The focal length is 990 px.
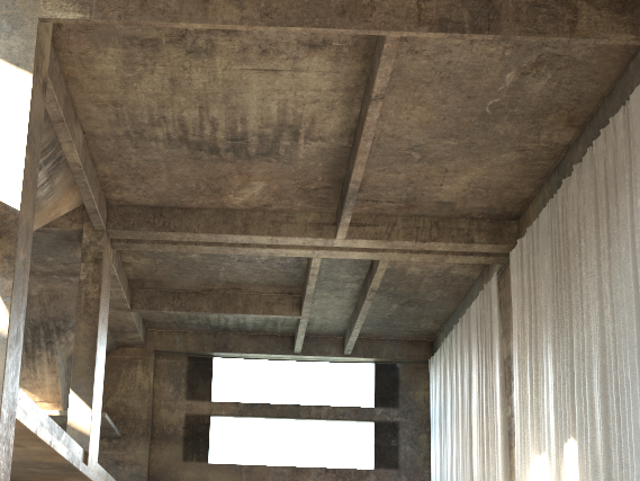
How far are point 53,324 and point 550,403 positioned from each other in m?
12.6

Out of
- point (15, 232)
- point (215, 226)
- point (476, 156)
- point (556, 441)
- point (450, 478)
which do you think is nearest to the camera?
point (15, 232)

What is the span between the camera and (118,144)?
56.2 feet

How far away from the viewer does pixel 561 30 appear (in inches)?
513

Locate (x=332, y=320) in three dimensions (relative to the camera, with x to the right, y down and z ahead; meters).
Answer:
(0.33, 2.18, 26.91)

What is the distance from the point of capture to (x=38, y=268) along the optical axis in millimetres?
21586

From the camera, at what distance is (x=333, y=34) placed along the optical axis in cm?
1399

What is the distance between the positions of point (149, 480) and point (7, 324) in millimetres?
16781

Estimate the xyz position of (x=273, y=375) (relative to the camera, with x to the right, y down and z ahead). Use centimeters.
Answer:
(-269, 788, 5734)

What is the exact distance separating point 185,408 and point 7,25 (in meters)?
16.9

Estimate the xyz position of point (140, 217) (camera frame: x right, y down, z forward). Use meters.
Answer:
(-3.55, -0.44, 19.53)

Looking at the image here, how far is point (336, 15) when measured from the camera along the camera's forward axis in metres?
12.9

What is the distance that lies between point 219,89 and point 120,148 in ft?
9.08

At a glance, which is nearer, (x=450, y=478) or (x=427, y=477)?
(x=450, y=478)

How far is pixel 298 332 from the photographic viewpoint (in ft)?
85.7

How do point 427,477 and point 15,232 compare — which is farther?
point 427,477

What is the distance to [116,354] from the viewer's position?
1094 inches

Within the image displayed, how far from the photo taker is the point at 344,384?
56.8 metres

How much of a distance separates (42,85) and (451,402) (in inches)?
586

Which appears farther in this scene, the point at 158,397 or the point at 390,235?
the point at 158,397

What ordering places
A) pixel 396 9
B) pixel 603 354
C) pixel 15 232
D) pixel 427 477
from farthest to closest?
pixel 427 477, pixel 603 354, pixel 396 9, pixel 15 232

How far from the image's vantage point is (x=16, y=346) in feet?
37.7

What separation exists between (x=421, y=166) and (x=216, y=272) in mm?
7182
